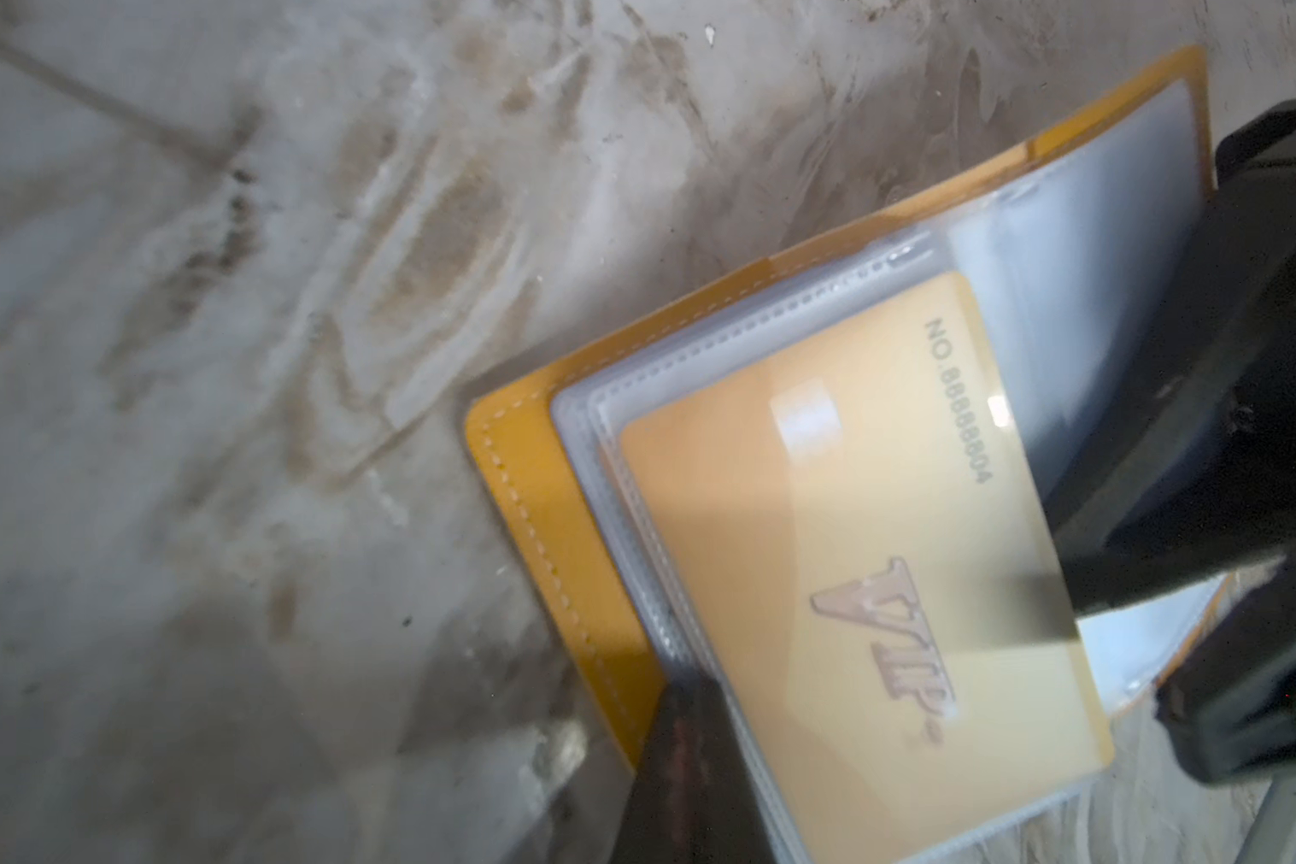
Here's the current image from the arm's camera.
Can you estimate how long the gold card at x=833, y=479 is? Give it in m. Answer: 0.080 m.
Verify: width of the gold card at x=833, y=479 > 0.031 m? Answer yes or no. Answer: Yes.
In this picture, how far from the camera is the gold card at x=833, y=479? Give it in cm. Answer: 8.5 cm.
